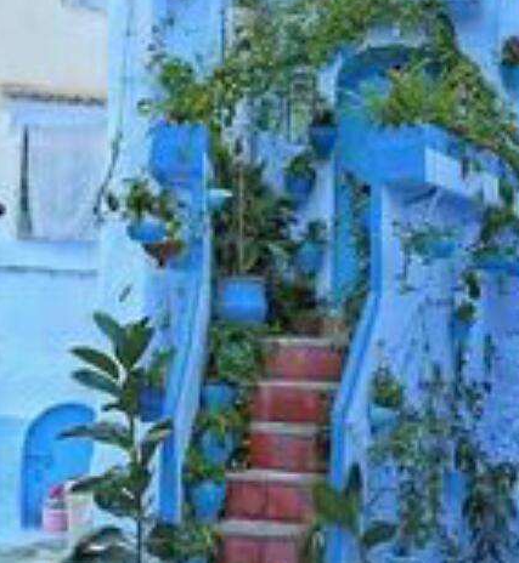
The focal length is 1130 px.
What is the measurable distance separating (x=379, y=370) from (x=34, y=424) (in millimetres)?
11490

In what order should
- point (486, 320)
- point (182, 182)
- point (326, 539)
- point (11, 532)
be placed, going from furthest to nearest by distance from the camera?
point (11, 532)
point (486, 320)
point (182, 182)
point (326, 539)

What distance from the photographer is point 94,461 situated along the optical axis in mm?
11402

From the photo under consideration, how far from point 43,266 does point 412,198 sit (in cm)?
1121

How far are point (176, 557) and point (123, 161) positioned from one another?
532 cm

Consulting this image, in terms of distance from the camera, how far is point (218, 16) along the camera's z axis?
11179 mm

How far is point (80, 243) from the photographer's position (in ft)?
60.2

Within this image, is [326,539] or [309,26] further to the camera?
[309,26]

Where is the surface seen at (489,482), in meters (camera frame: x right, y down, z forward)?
(1.81, 1.59, 8.99)

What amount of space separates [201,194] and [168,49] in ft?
11.1

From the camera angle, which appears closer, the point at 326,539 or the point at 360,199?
the point at 326,539

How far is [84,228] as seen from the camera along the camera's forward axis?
18.4 meters

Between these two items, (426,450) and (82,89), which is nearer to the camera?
(426,450)

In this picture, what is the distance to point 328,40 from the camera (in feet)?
34.2

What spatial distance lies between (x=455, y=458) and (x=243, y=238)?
2.38 m

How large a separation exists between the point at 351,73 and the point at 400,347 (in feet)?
13.4

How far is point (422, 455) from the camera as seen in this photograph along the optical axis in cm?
786

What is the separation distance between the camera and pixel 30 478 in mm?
18056

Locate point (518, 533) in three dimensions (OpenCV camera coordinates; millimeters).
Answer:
(2183, 2125, 9617)

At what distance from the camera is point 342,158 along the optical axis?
34.6 ft

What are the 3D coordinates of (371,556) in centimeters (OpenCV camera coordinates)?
(72, 178, 738)

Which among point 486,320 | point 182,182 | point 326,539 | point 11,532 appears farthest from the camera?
point 11,532

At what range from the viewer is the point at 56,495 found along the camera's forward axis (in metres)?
17.5
